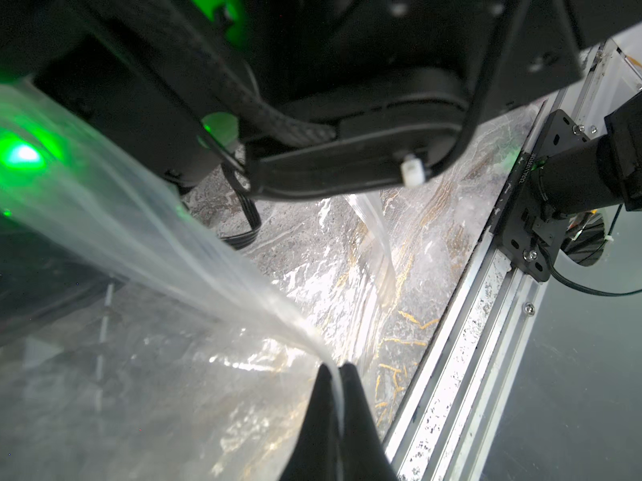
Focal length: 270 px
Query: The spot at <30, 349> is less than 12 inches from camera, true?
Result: yes
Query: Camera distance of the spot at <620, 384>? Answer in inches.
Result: approx. 10.5 inches
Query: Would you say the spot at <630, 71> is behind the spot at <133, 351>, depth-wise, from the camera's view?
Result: yes
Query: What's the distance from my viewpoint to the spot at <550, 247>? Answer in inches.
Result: approx. 10.1 inches
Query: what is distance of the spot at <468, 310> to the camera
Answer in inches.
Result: approx. 9.5 inches
